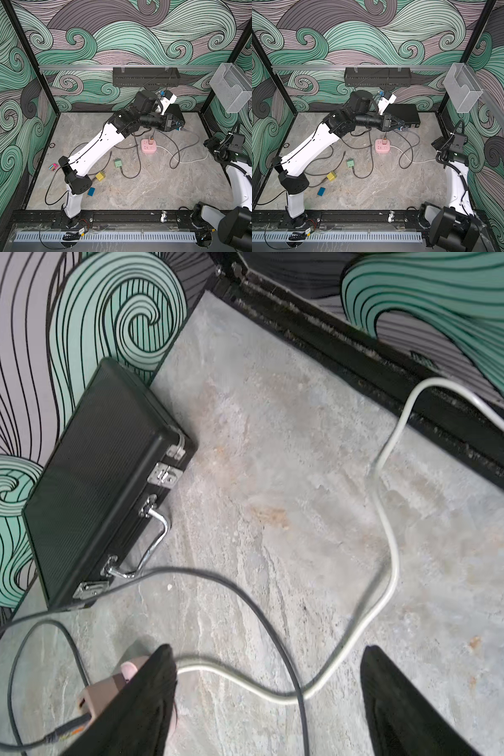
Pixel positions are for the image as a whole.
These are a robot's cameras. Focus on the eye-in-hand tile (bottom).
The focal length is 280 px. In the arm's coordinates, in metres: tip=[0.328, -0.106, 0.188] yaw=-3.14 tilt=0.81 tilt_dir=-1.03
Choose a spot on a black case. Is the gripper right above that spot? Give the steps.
Black case: at (98, 483)
Going straight down, the gripper lands at: (365, 602)
Offset right in the image ~ -0.328 m
Offset up in the image ~ 0.131 m
Image right, in the arm's axes = (cos(yaw), sin(yaw)) = (cos(-3.14), sin(-3.14)) = (-1.000, -0.002)
Image up, in the arm's axes = (-sin(yaw), cos(yaw)) = (0.002, -1.000)
Move = offset right * image right + offset up * image up = -0.328 * (-1.000, -0.002) + 0.131 * (0.002, -1.000) = (0.328, -0.130) m
New position = tip + move = (0.328, -0.106) + (0.328, -0.130) = (0.656, -0.236) m
Length of the move = sqrt(0.328**2 + (-0.130)**2) = 0.353 m
Lined up (within 0.02 m)? 0.353 >= 0.02, so no
